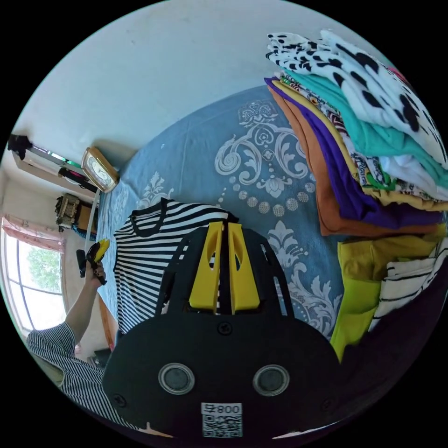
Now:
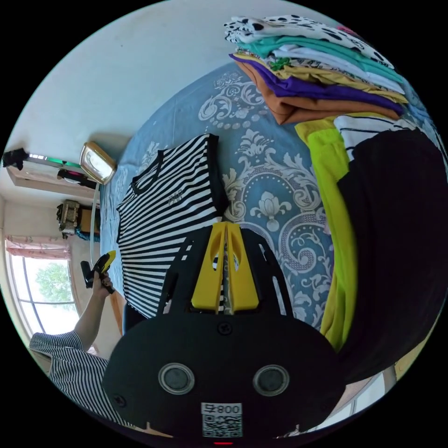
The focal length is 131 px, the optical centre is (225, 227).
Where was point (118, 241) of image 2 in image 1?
[114, 271]
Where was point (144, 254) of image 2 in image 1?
[142, 305]
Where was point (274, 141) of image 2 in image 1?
[308, 255]
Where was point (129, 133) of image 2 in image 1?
[134, 146]
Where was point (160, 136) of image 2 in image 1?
[167, 169]
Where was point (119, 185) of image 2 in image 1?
[119, 204]
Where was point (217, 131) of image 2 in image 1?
[237, 204]
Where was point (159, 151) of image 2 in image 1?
[162, 198]
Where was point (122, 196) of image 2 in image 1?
[120, 222]
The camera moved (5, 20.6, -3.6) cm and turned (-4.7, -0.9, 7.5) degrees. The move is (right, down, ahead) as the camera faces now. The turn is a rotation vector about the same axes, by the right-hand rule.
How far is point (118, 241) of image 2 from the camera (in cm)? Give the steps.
Match in image 1: (114, 271)
Lens distortion: too large to triangulate
Depth ~ 66.2 cm
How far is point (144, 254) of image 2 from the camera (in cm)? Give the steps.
Match in image 1: (142, 305)
Lens distortion: too large to triangulate
Depth ~ 47.3 cm
